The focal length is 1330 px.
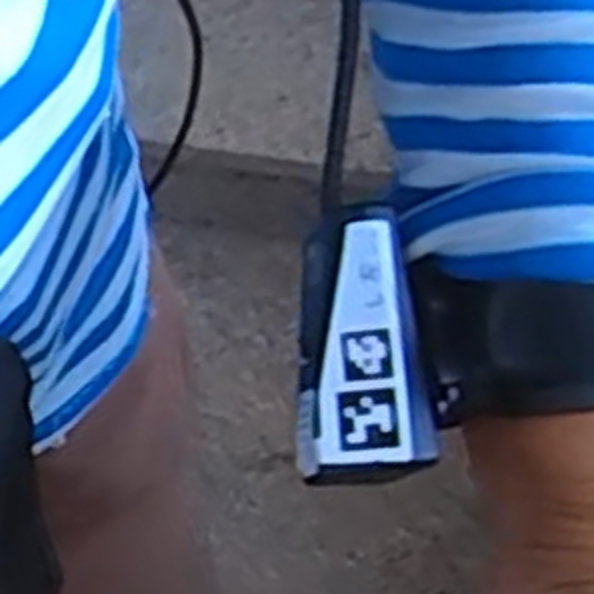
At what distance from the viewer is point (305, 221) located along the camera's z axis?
1388 mm

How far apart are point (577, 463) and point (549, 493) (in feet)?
0.033

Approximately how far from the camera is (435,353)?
33.9cm

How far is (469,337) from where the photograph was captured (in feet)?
1.115

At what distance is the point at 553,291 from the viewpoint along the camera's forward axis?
313 millimetres

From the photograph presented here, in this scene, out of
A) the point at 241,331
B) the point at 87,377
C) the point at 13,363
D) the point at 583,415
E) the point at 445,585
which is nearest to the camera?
the point at 583,415

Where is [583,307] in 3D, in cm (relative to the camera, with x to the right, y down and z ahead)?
(6.7, 0.3, 31.7)

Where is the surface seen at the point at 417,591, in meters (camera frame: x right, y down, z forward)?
(0.111, 0.272, 1.228)

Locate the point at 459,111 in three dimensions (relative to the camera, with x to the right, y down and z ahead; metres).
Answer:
(0.041, -0.047, 0.347)

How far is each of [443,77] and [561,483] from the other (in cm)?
10.8

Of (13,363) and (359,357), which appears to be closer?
(359,357)

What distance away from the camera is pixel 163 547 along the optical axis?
685 mm

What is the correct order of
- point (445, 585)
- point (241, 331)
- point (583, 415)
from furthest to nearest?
point (241, 331)
point (445, 585)
point (583, 415)

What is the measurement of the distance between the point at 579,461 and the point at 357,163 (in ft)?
3.103

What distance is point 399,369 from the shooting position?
332 millimetres

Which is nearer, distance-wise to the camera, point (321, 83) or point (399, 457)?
point (399, 457)

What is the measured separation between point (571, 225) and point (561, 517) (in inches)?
2.74

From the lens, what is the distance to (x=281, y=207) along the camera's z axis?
1383 mm

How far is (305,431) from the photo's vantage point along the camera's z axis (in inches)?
13.12

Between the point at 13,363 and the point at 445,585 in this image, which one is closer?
the point at 13,363

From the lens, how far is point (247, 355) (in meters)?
1.338

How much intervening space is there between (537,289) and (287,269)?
1.064 m

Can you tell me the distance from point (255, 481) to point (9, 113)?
1.057m
